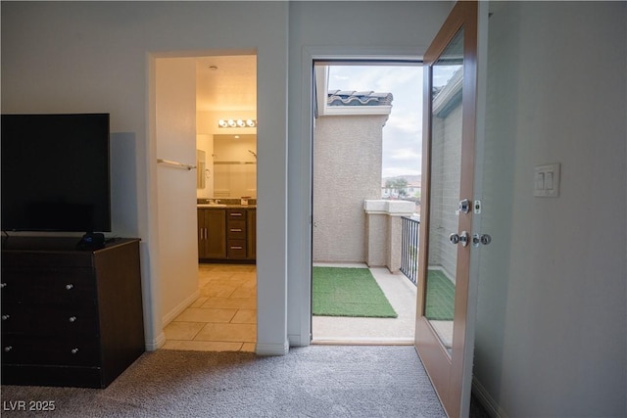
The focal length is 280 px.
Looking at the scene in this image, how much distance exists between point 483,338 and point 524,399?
0.36 meters

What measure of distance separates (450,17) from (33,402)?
298cm

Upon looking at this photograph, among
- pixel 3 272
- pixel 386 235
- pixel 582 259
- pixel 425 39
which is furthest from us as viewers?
pixel 386 235

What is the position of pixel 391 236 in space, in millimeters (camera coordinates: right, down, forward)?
(1107, 390, 4016)

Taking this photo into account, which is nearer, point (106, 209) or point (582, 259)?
point (582, 259)

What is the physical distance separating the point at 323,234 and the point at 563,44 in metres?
3.61

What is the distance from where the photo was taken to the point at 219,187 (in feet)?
16.1

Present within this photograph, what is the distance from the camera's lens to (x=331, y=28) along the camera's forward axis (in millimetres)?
1950

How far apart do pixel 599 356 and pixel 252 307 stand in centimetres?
247

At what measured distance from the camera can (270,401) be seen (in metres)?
1.53

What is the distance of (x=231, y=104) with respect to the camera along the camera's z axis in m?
4.41

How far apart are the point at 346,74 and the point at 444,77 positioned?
212cm

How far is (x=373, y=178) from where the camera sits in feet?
14.5

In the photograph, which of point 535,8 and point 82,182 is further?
point 82,182

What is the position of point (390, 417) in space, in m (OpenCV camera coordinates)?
(0.39, 1.06, 1.43)

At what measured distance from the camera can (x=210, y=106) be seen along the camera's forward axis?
449 centimetres

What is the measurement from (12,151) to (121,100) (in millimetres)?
692

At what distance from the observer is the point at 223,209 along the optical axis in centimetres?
432

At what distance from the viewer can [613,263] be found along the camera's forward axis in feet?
2.87

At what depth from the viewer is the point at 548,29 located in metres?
1.12

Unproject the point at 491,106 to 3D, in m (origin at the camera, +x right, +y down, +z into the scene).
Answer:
(0.94, -0.55, 1.50)

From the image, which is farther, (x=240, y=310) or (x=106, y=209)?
(x=240, y=310)

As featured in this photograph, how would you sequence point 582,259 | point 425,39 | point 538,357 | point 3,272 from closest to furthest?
1. point 582,259
2. point 538,357
3. point 3,272
4. point 425,39
